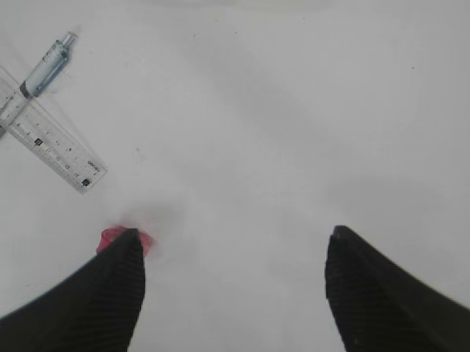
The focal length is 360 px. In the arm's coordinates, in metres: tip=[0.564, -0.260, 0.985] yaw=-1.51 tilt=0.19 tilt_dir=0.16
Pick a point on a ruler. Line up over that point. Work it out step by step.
Ruler: at (33, 127)
Going straight down, the gripper lands at: (232, 139)
Offset right in the image ≈ -0.167 m
Offset up in the image ≈ 0.009 m
Image right, in the arm's axes = (cos(yaw), sin(yaw)) = (cos(-1.51), sin(-1.51)) = (0.061, -0.998)
Image up, in the arm's axes = (-sin(yaw), cos(yaw)) = (0.998, 0.061)
Move = offset right × image right + offset up × image up = -0.167 × (0.061, -0.998) + 0.009 × (0.998, 0.061) = (-0.001, 0.167) m
Goal = tip + move = (0.564, -0.260) + (-0.001, 0.167) = (0.563, -0.093) m
Distance to move = √((-0.001)² + 0.167²) = 0.167 m
Lined up already (within 0.02 m)? 0.167 ≥ 0.02, so no
